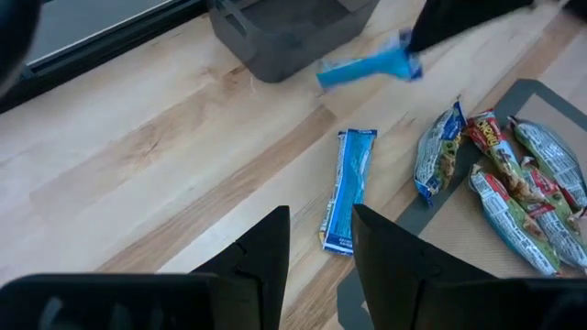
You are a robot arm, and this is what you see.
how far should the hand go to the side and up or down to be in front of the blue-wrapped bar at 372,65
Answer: Roughly 5.5 cm to the right and 5.2 cm up.
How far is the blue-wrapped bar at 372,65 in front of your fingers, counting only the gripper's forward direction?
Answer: 17.1 cm forward.
